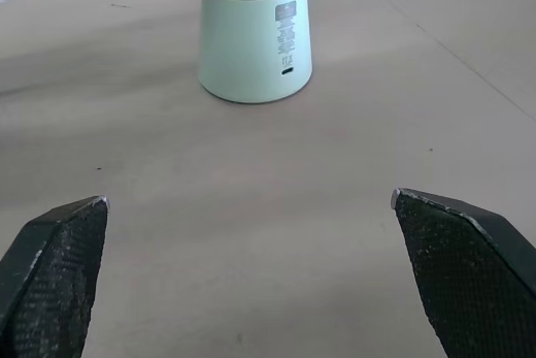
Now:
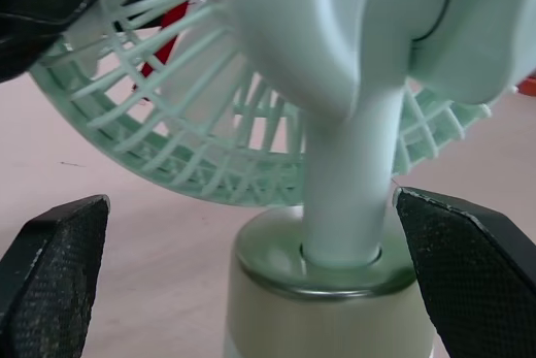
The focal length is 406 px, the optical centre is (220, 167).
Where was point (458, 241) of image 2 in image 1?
on the gripper
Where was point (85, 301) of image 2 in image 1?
on the gripper
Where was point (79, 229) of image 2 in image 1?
on the gripper
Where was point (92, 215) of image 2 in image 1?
on the gripper
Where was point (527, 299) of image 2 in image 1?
on the gripper
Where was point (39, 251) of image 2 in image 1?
on the gripper
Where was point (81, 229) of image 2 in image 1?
on the gripper
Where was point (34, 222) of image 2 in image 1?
on the gripper
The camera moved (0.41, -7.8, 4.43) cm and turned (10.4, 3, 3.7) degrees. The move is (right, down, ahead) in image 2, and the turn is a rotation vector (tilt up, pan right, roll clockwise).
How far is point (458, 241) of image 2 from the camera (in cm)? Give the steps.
Match in image 1: it moves with the camera, so can't triangulate
Estimated depth ≈ 7.5 cm
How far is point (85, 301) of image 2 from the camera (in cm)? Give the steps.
Match in image 1: it moves with the camera, so can't triangulate
Estimated depth ≈ 8.3 cm
